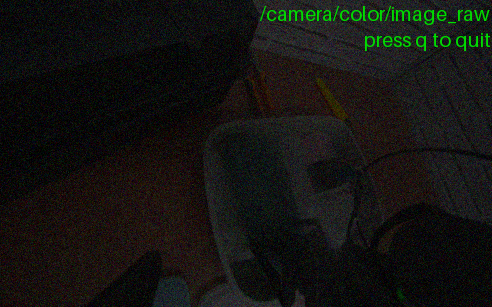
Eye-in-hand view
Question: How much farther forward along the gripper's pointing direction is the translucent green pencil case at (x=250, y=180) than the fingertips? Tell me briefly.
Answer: 19.2 centimeters more.

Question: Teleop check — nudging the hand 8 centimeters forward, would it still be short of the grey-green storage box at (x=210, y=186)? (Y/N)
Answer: Y

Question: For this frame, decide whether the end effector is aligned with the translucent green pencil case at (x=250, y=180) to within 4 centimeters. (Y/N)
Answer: N

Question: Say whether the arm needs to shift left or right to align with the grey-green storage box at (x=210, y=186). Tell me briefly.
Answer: The grey-green storage box at (x=210, y=186)? left.

